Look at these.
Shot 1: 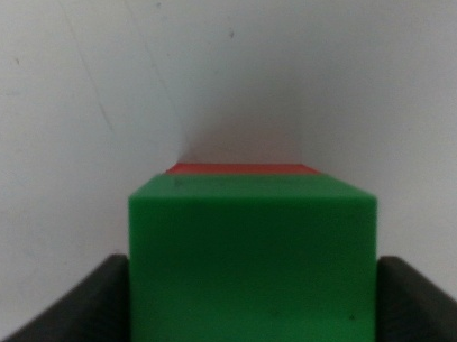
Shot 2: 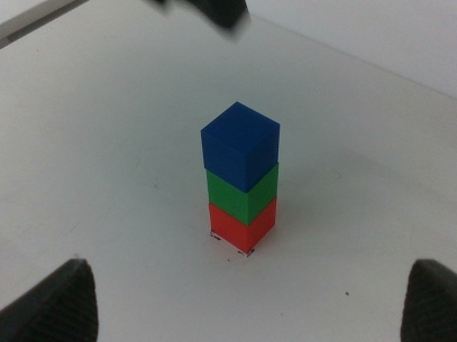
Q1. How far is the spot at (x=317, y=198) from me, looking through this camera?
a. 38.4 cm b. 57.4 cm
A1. b.

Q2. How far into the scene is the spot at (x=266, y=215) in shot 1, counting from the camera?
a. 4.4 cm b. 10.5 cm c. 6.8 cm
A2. b.

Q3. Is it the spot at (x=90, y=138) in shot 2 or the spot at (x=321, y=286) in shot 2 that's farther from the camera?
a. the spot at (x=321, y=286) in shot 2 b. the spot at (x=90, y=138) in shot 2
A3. b.

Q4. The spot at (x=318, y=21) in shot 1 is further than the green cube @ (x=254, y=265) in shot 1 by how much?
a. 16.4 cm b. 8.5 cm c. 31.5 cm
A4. b.

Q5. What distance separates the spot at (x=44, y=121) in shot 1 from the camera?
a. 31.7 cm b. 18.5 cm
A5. b.

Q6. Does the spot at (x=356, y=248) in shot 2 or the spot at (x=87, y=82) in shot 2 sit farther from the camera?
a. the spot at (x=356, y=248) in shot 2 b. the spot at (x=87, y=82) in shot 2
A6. b.

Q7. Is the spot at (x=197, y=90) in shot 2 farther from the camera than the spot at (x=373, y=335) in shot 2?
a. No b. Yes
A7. b.

